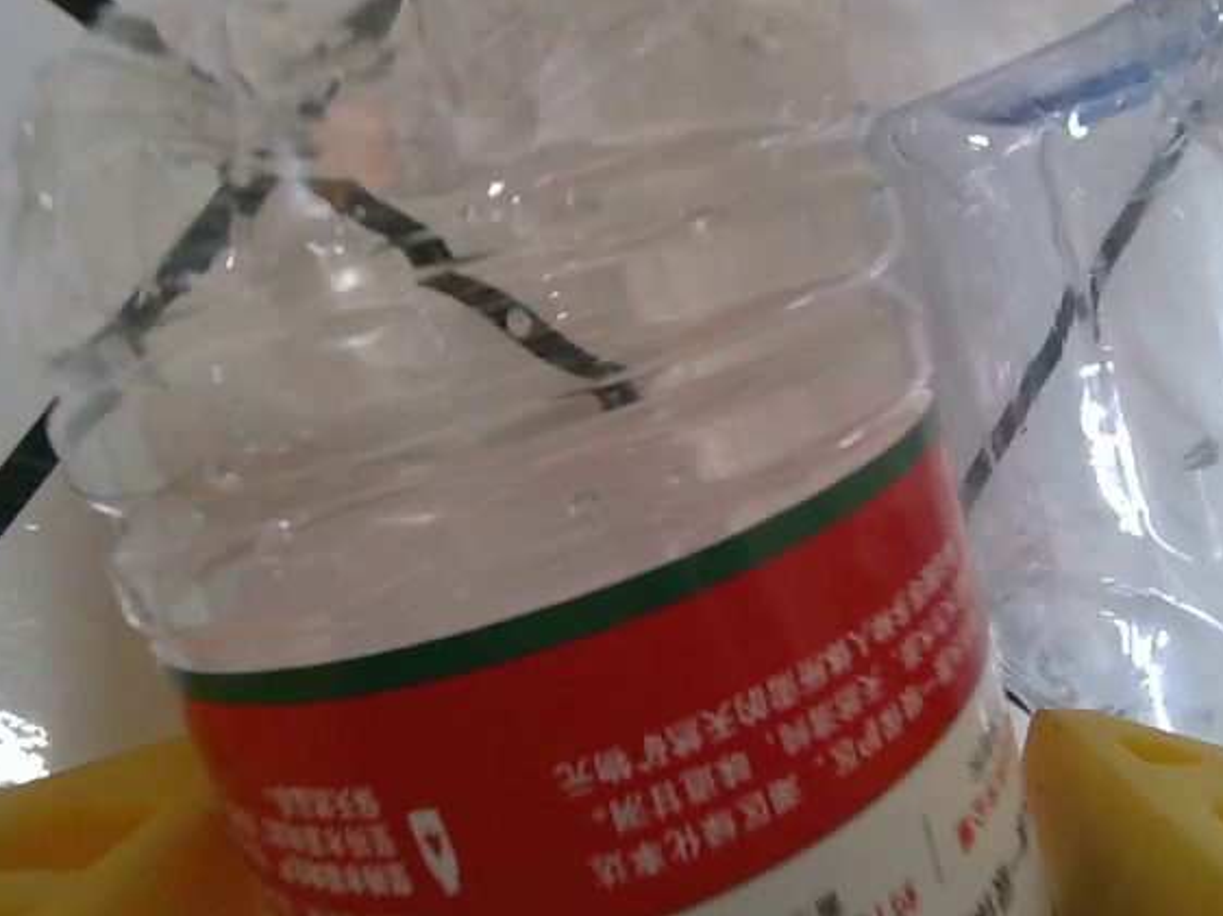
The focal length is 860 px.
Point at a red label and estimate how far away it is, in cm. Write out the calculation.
Location: (571, 790)
Opposite edges: (571, 602), (674, 912)
Apparent size = sqrt((674 - 571)^2 + (912 - 602)^2) = 327 px
Real size ≈ 2.0 cm
Distance from the camera = focal length * real size / apparent size = 860 * 2.0 / 327 = 5.3 cm
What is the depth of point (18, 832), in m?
0.07
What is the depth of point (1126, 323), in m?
0.14
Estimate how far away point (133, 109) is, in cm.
8.9
